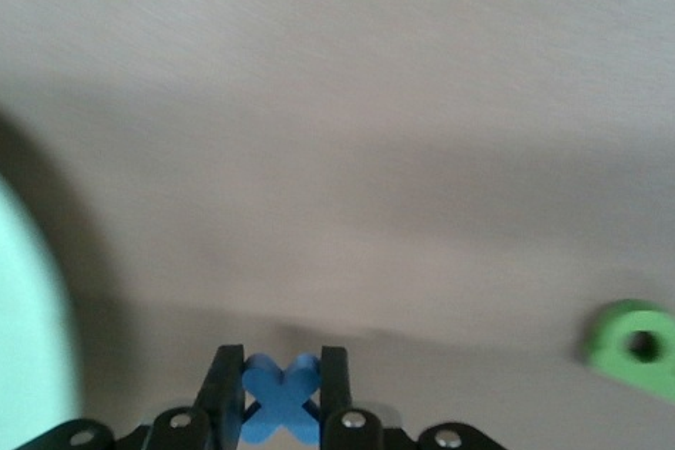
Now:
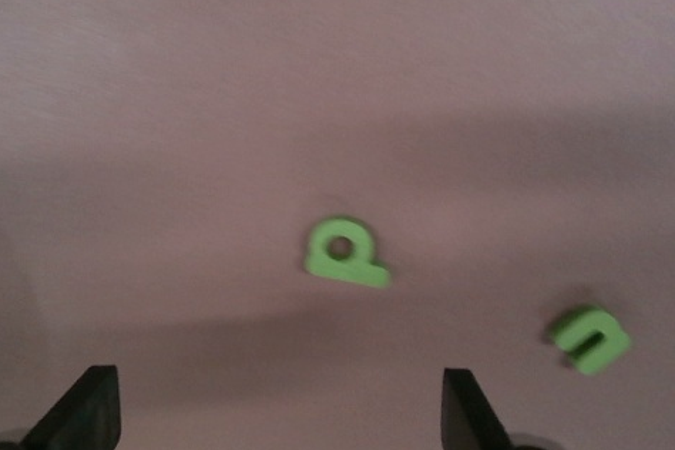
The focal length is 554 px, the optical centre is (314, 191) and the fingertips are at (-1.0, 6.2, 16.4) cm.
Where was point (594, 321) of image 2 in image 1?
out of view
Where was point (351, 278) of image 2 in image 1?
[642, 384]
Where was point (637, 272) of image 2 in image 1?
out of view
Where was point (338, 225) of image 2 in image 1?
[649, 319]
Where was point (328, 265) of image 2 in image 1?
[617, 365]
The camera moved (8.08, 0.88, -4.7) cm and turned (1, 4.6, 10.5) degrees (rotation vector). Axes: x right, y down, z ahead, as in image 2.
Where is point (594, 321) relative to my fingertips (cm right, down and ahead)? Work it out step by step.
In image 1: out of view, so can't triangulate
Depth ≈ 21.9 cm
Right of the camera = (x - centre x) * depth / focal length = (594 - 314) * 21.9 / 554 = 11.1 cm
Down from the camera = (y - centre y) * depth / focal length = (321 - 191) * 21.9 / 554 = 5.1 cm
Offset = (right, down, depth) - fingertips = (11.1, 5.1, 21.9) - (-1.0, 6.2, 16.4) = (12.1, -1.1, 5.5) cm
Is that point where the fingertips would close? no
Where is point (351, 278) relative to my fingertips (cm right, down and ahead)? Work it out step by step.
In image 1: (642, 384)
Lens distortion: small
Without the rotation = (642, 384) rotated by (-1, -4.6, -10.5) degrees = (615, 329)
Shift in x = 615 - 351 = 264 px
Pixels from centre = 615 - 314 = 301 px
Depth = (focal length * move right - pixels from centre * move ahead) / shift = (554 * 8.08 - 301 * (-4.7)) / 264 = (4476.32 - (-1414.7)) / 264 = 5891.02 / 264 = 22.3 cm
Right of the camera = (x - centre x) * depth / focal length = (351 - 314) * 22.3 / 554 = 1.5 cm
Down from the camera = (y - centre y) * depth / focal length = (278 - 191) * 22.3 / 554 = 3.5 cm
Offset = (right, down, depth) - fingertips = (1.5, 3.5, 22.3) - (-1.0, 6.2, 16.4) = (2.5, -2.7, 5.9) cm
Is that point where the fingertips would close? no
